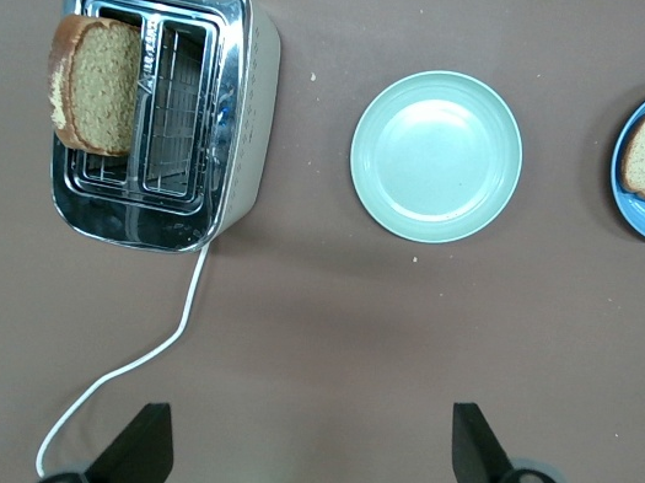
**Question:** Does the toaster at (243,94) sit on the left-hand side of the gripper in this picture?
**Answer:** yes

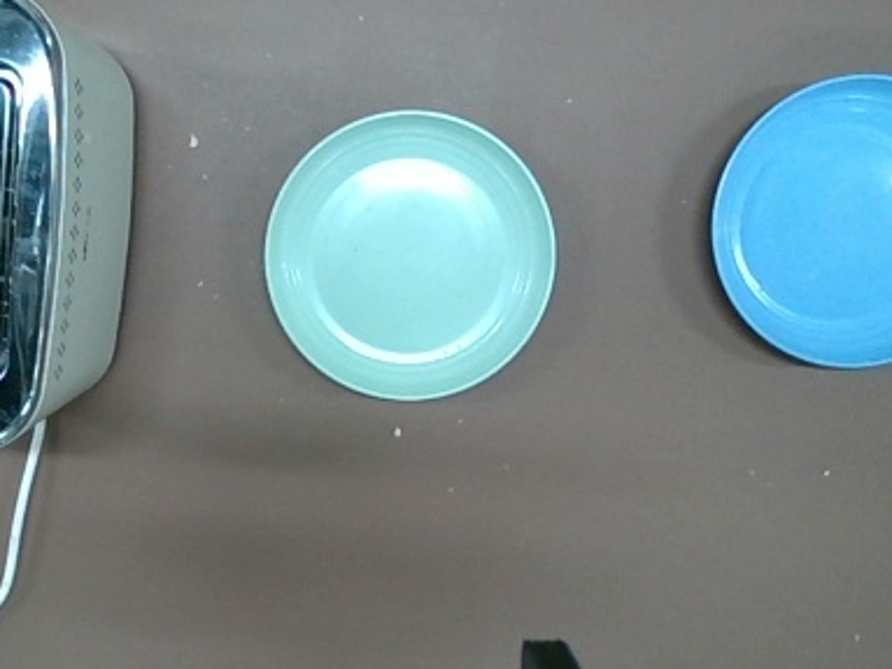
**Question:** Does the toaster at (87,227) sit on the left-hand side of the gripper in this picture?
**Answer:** yes

